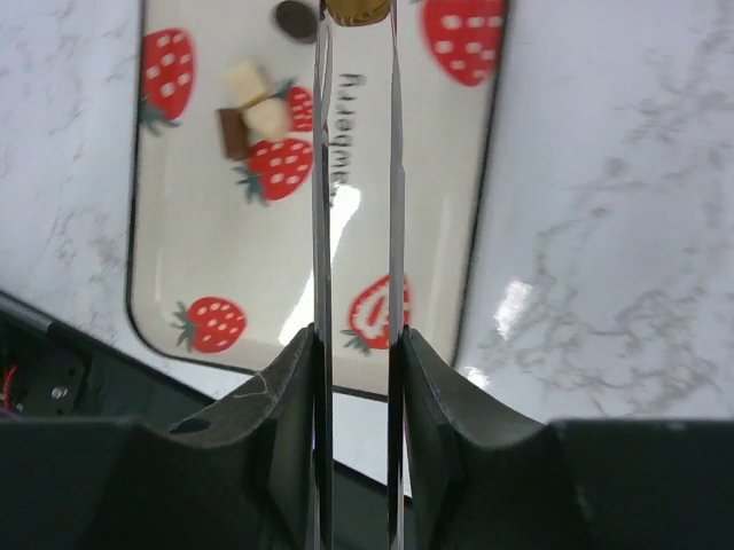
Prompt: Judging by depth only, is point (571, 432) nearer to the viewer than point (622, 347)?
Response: Yes.

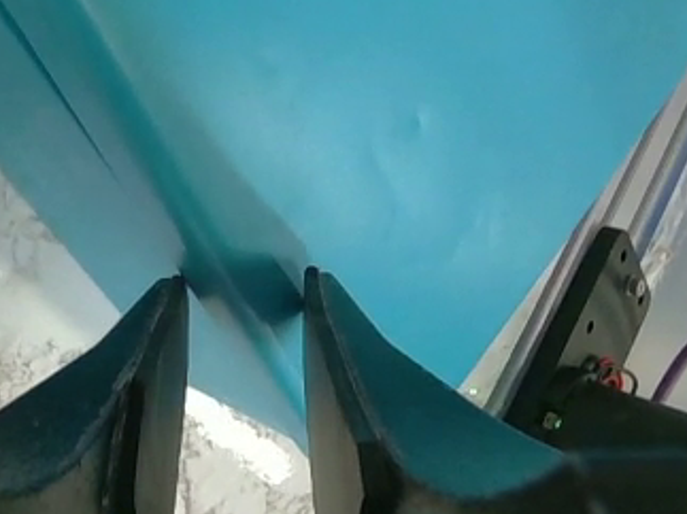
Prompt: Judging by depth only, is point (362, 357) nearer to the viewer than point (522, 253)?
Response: Yes.

